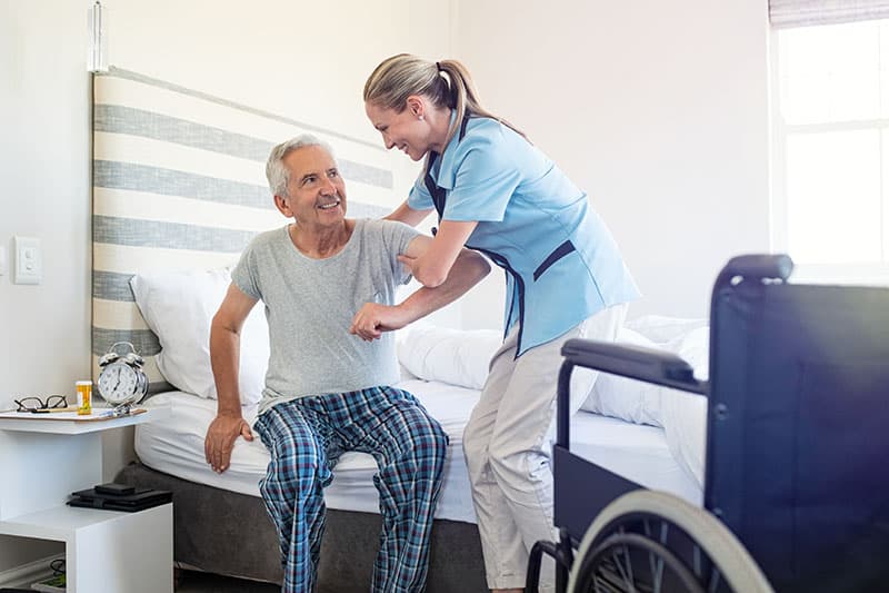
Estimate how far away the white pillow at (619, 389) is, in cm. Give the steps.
Edges: (626, 328), (626, 422)
True size ≈ 22.3 cm
Size in the image = 422 − 328 = 94 px
Focal length ≈ 910 px
Depth = focal length × true size ÷ size in the image = 910 × 22.3 ÷ 94 = 215.9 cm
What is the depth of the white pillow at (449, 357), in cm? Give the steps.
Edges: (397, 346), (495, 354)
True size ≈ 30.3 cm
Size in the image = √((495 − 397)² + (354 − 346)²) = 98 px
Depth = focal length × true size ÷ size in the image = 910 × 30.3 ÷ 98 = 281.4 cm
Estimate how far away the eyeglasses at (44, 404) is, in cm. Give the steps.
Edges: (16, 406), (68, 401)
True size ≈ 12.8 cm
Size in the image = √((68 − 16)² + (406 − 401)²) = 52 px
Depth = focal length × true size ÷ size in the image = 910 × 12.8 ÷ 52 = 224.0 cm
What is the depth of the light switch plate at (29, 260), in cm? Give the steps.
Edges: (27, 236), (27, 284)
True size ≈ 11.8 cm
Size in the image = 284 − 236 = 48 px
Depth = focal length × true size ÷ size in the image = 910 × 11.8 ÷ 48 = 223.7 cm
